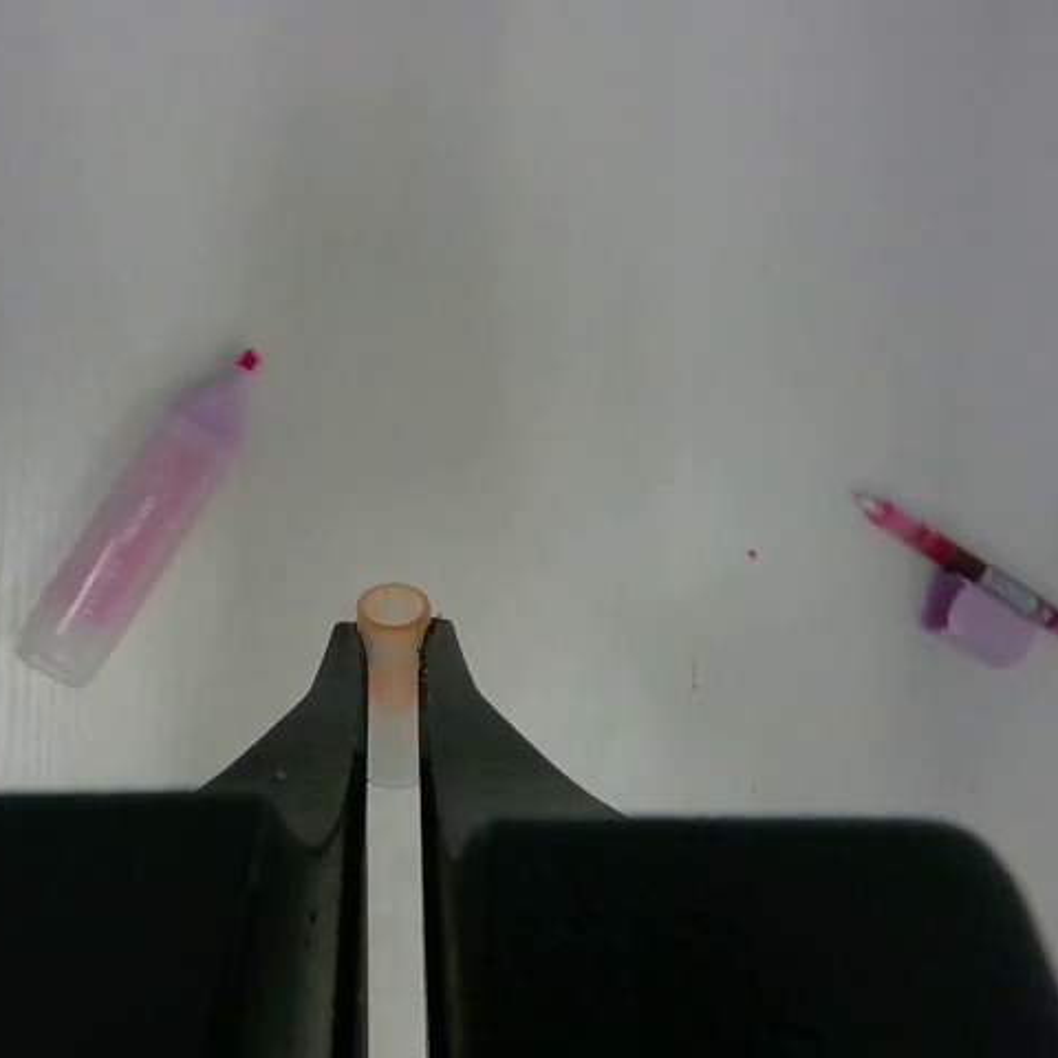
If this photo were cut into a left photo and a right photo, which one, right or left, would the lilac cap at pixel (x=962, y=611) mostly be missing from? left
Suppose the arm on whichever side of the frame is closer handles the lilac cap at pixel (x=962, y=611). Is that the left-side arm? no
